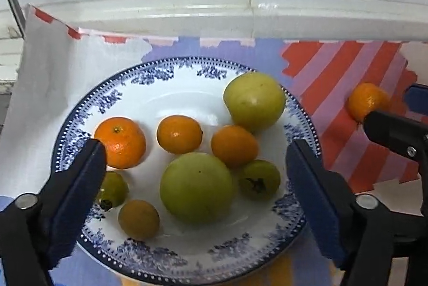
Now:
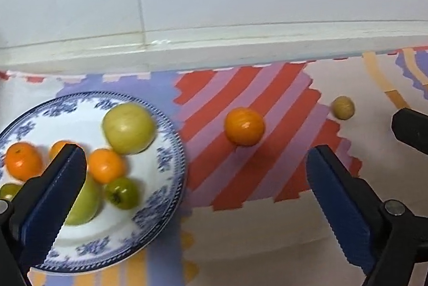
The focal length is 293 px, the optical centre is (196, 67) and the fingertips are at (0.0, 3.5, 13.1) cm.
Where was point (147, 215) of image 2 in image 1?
[289, 204]
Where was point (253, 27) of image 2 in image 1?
[358, 1]
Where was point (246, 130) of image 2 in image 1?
[372, 108]
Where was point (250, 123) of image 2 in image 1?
[375, 101]
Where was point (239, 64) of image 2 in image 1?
[343, 38]
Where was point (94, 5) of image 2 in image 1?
out of view
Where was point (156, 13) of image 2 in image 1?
out of view
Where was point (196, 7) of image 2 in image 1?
out of view
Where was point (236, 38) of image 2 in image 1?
[342, 10]
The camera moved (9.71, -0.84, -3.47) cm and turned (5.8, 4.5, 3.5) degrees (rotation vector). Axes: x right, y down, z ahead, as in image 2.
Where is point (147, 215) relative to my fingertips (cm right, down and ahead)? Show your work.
Same point in image 1: (289, 204)
Lens distortion: too large to triangulate
Depth ≈ 21.2 cm
Right of the camera ≈ -3.9 cm
Down from the camera ≈ 11.9 cm
From the fingertips = (right, down, depth) - fingertips = (-3.9, 11.9, 21.2) - (0.0, 3.5, 13.1) = (-3.9, 8.4, 8.1) cm
Between the fingers? no
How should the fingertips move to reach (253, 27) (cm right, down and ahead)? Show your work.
Same point in image 1: (358, 1)
Lens distortion: too large to triangulate
Depth ≈ 37.1 cm
Right of the camera ≈ 7.5 cm
Down from the camera ≈ -5.2 cm
From the fingertips = (right, down, depth) - fingertips = (7.5, -5.2, 37.1) - (0.0, 3.5, 13.1) = (7.5, -8.7, 24.0) cm
Between the fingers? no
